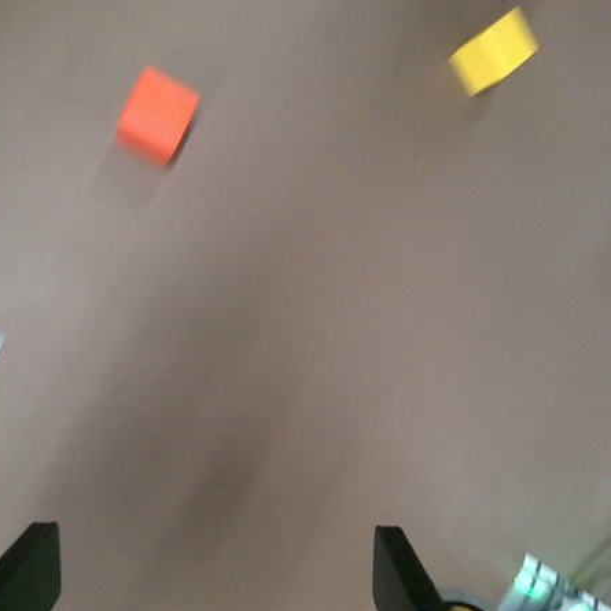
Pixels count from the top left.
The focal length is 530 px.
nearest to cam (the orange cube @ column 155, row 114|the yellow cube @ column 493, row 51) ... orange cube
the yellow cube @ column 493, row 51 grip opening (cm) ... 5
